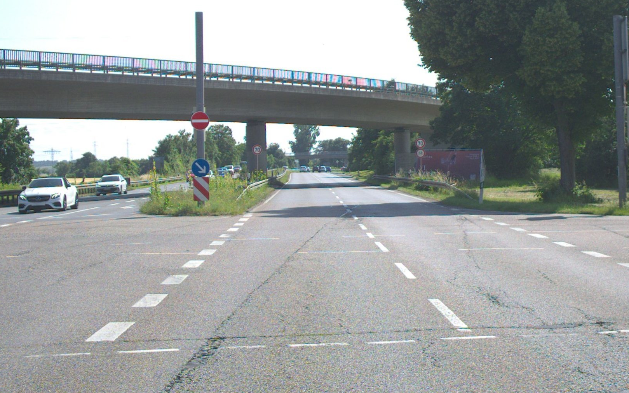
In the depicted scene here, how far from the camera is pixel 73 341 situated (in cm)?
1167

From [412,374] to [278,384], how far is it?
3.57 feet

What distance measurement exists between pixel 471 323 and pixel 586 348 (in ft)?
6.07

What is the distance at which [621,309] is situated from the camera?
14.1m

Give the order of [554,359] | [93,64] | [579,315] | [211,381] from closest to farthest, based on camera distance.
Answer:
[211,381], [554,359], [579,315], [93,64]

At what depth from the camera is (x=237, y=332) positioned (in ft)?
40.3

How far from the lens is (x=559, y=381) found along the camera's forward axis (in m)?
9.48

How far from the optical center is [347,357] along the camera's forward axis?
10.7m

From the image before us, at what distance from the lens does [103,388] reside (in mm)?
9221

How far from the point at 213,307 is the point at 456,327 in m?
3.17

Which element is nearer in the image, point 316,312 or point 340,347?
point 340,347

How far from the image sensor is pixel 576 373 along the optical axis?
9.87 m

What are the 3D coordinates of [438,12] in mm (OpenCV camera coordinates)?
(4918, -7265, 52743)

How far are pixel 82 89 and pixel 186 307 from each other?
6380cm

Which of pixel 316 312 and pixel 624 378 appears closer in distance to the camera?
pixel 624 378

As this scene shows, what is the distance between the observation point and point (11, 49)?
6781 cm

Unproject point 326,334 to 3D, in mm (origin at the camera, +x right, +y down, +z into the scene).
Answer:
(104, 1239, 11995)

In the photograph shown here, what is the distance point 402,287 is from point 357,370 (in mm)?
6771

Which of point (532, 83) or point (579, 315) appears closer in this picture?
point (579, 315)

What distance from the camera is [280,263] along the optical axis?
21.0 metres

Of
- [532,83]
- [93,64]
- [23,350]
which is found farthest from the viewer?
[93,64]

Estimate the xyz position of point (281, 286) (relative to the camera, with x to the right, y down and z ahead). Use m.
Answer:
(-0.42, 1.15, 17.15)

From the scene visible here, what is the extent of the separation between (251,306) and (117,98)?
217 ft
